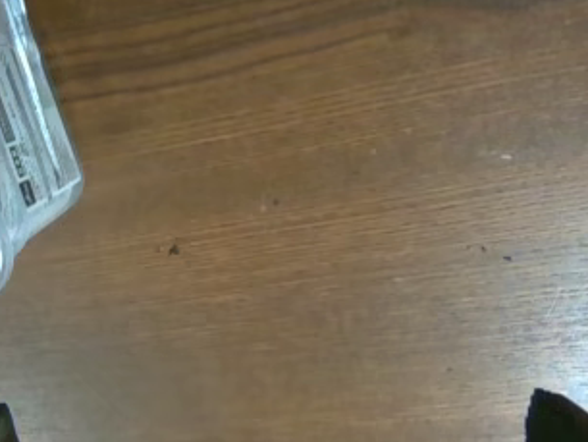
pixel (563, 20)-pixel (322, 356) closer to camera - pixel (563, 20)
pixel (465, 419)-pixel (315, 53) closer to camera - pixel (315, 53)
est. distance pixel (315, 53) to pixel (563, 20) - 10 centimeters
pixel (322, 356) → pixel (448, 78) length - 14 centimeters
